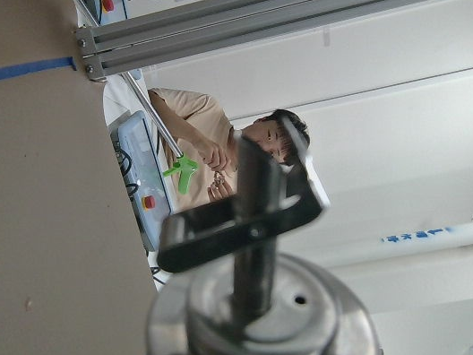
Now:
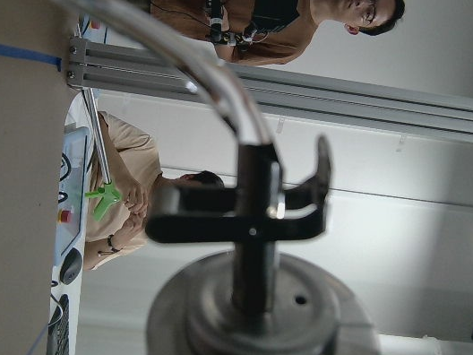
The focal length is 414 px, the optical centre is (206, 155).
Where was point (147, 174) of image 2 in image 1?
[219, 132]
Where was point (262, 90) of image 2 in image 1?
[290, 6]
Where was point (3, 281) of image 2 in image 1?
[96, 291]
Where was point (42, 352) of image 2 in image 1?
hidden
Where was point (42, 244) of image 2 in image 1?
[127, 240]
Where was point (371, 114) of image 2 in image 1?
out of view
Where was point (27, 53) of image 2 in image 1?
[29, 66]
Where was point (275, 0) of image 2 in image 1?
out of view
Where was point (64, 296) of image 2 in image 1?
hidden
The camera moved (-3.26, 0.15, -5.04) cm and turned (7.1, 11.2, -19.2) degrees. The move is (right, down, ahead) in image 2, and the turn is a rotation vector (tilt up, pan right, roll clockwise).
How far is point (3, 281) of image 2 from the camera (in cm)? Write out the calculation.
In image 1: (96, 291)
Lens distortion: small
Corrected for the turn = (96, 291) rotated by (-7.1, -11.2, 19.2) degrees = (-58, 299)
Shift in x = -58 − 3 = -61 px
Pixels from centre = -58 − 206 = -264 px
Depth = (focal length × move right − pixels from centre × move ahead) / shift = (414 × (-3.26) − (-264) × (-5.04)) / (-61) = (-1349.64 − 1330.56) / (-61) = -2680.2 / (-61) = 43.9 cm
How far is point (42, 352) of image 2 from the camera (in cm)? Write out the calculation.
In image 1: hidden, so can't triangulate
Depth by eye ≈ 64.2 cm
